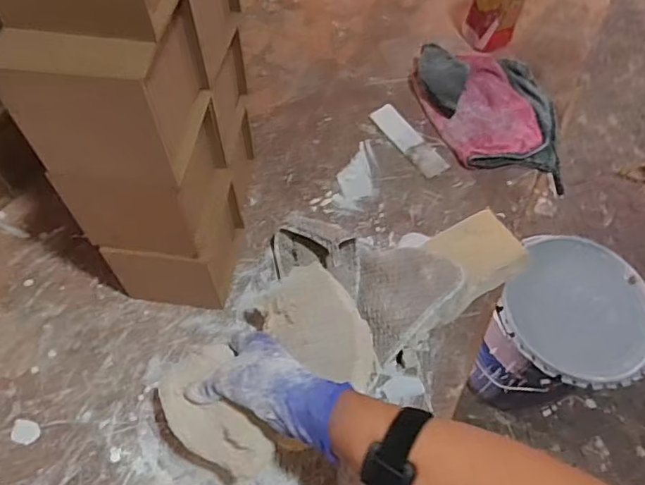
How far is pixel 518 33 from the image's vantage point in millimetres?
905

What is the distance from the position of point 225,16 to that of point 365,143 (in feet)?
0.922

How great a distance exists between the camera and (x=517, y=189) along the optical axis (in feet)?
2.350

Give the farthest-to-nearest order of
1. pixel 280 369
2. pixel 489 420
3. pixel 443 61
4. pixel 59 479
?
pixel 489 420 > pixel 443 61 > pixel 59 479 > pixel 280 369

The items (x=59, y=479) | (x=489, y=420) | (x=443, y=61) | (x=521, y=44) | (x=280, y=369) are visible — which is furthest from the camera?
(x=489, y=420)

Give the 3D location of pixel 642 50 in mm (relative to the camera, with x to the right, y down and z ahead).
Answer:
(1118, -670, 1924)

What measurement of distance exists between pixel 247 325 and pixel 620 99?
65.53 inches

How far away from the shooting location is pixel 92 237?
52.2cm

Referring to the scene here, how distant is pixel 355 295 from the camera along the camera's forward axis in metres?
0.609

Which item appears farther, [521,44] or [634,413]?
[634,413]

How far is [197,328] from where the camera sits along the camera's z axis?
61.3 cm

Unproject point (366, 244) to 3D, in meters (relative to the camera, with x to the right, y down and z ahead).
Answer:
(0.053, 0.002, 0.669)

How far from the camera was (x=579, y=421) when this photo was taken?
1.236 meters

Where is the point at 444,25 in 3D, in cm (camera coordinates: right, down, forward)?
(19.4, -34.3, 87.3)

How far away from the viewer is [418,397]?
0.572 meters

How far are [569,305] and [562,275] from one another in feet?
0.193

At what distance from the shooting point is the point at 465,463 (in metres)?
0.341

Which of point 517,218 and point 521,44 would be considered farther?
point 521,44

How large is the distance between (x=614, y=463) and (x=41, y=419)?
3.779ft

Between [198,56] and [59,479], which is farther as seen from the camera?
[59,479]

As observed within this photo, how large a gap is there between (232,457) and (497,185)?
47.4 centimetres

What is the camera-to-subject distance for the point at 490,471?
1.087 feet

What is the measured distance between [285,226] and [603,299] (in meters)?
0.716
